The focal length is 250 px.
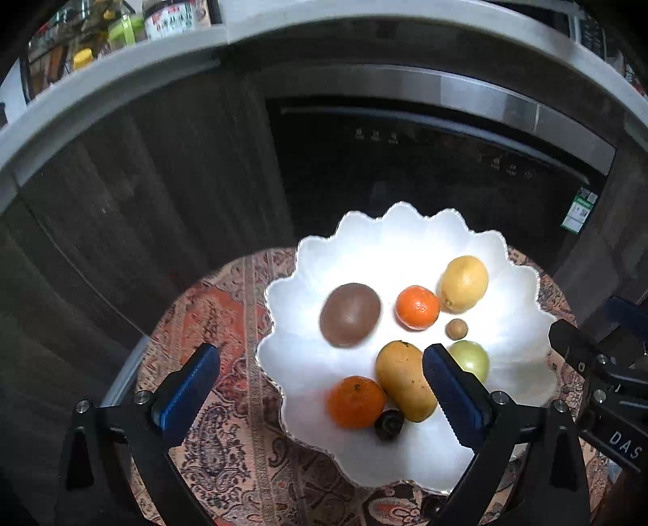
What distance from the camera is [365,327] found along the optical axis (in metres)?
0.215

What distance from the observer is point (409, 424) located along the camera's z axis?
186 mm

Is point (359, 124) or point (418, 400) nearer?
point (418, 400)

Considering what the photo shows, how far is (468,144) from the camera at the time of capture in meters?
0.273

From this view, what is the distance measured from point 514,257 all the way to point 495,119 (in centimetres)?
20.2

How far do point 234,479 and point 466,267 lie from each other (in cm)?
31.2

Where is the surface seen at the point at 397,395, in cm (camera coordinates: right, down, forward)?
(6.4, 10.0, 18.3)

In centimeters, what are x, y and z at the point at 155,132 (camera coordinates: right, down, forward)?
(-23.1, -20.0, 24.9)

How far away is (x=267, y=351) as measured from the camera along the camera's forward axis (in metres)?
0.191

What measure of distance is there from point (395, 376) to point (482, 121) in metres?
0.337

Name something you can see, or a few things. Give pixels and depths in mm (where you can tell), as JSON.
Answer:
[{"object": "lemon", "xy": [464, 283], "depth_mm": 219}, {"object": "small brown round fruit", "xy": [457, 329], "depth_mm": 221}, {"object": "brown kiwi", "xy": [350, 314], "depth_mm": 214}, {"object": "grey counter", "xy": [122, 68]}, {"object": "white scalloped plate", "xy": [406, 242], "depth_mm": 277}, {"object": "dark small fruit", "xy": [388, 424], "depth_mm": 171}]

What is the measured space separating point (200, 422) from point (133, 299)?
0.223 metres

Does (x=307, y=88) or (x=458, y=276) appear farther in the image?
(x=307, y=88)

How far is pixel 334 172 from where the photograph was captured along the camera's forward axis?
1.401 ft

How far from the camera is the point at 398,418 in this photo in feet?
0.569

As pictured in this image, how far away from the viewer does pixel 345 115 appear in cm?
33.0

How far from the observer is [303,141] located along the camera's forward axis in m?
0.399

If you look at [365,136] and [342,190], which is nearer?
[365,136]
